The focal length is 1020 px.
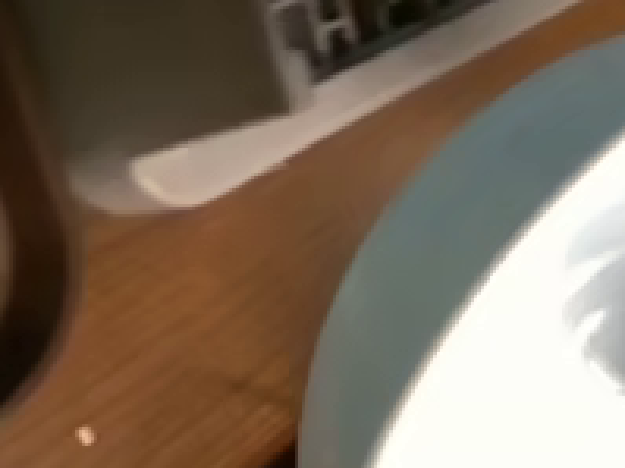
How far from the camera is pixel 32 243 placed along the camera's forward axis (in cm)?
29.1

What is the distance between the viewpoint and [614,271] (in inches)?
5.49

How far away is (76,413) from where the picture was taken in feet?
1.025

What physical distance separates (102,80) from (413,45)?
143 millimetres

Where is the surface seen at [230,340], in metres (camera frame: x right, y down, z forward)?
(-0.029, 0.037, 0.357)

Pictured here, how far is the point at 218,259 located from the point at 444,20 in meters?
0.130

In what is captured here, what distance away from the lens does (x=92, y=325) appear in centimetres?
31.7

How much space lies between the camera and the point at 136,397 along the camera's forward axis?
1.080 feet

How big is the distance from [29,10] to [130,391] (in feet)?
0.406

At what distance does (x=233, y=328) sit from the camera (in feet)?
1.175

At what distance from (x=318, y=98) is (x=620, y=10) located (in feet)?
0.912

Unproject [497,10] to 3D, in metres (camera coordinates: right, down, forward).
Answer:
(0.075, -0.091, 0.416)

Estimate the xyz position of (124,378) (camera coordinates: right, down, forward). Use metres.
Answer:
(-0.060, 0.046, 0.325)

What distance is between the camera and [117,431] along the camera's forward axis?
323 millimetres

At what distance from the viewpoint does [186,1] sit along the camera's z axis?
24.3cm

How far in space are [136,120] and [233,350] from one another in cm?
11.4

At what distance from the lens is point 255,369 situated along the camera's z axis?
1.201 ft

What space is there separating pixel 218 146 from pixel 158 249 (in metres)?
0.046
